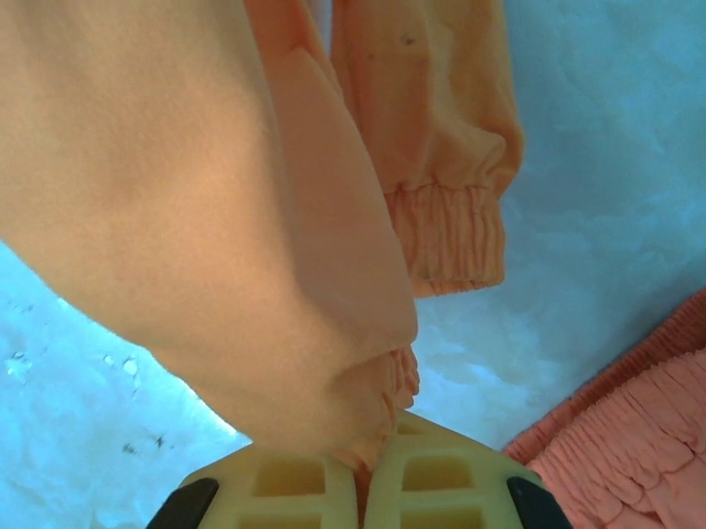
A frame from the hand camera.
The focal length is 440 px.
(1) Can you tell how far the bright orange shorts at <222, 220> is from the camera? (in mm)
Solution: Roughly 49 millimeters.
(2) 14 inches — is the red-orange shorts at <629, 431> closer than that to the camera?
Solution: yes
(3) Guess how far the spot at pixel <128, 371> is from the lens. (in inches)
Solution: Approximately 8.6 inches.
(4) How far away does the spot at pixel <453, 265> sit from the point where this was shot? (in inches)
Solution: Roughly 7.1 inches.
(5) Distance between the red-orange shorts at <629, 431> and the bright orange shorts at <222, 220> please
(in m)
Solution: Around 0.211 meters, point to point.
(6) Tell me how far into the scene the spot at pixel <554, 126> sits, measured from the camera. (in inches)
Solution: Around 8.4 inches.
